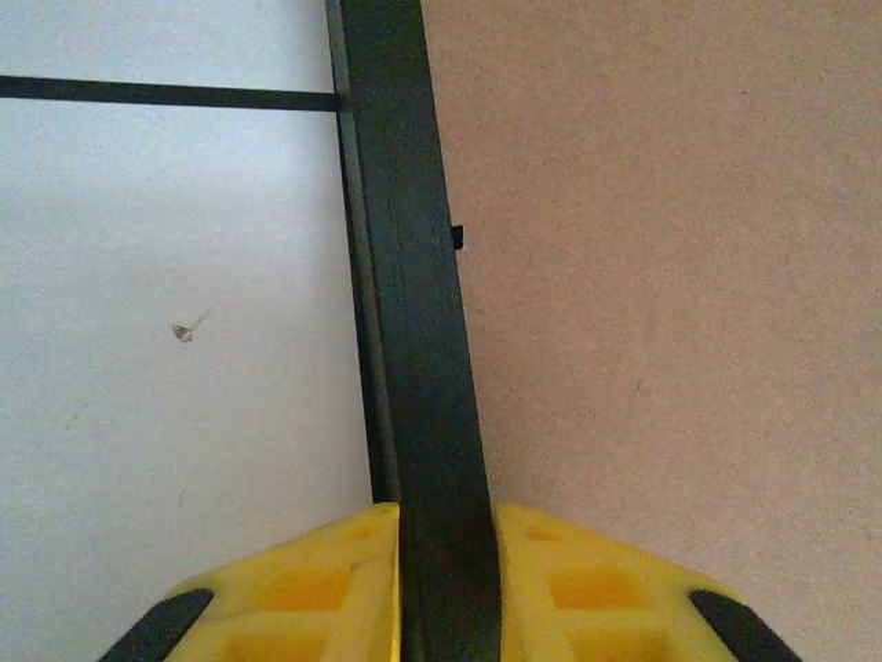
the grainy board @ (663, 276) L/R of the fingertips ... right
the smooth black rail @ (407, 276) forward offset from the gripper tips along the approach axis ... 0.018 m
forward reach from fingertips to the grainy board @ (663, 276) ... 0.049 m
